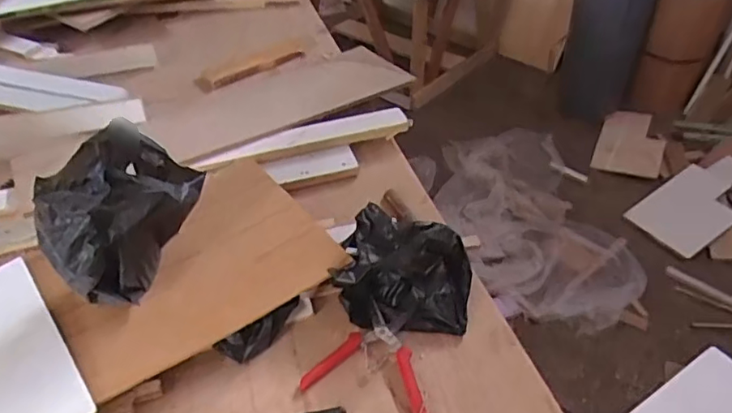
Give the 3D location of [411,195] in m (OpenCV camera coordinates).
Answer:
(0.076, -0.018, 0.974)

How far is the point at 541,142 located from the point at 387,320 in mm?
1670

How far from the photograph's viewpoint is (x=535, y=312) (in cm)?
168.3

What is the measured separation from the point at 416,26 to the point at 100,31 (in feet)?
4.984

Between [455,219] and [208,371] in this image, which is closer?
[208,371]

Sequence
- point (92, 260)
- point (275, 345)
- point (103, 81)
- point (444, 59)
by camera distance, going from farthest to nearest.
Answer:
point (444, 59) > point (103, 81) > point (275, 345) > point (92, 260)

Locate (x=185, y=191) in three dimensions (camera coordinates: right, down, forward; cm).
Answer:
(-22.2, -1.8, 71.6)

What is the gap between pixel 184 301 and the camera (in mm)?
767

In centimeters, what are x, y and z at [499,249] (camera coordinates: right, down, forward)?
(42.6, 13.7, 186.1)

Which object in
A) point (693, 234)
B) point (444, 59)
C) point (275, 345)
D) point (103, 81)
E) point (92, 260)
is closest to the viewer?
point (92, 260)

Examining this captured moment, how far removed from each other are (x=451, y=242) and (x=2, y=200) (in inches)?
27.83

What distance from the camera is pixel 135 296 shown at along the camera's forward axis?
0.760m

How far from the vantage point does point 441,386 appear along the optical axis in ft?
2.297

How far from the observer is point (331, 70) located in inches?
48.02

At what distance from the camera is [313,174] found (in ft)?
3.297

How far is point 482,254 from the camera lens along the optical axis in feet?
6.077

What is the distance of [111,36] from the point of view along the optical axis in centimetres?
141.0

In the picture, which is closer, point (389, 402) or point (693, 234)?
point (389, 402)

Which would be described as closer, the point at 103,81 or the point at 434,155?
the point at 103,81

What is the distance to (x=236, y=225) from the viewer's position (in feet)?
2.850

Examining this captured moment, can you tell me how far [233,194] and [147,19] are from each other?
2.331ft

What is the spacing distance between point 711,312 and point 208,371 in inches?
56.51

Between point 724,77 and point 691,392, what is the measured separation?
1.978m
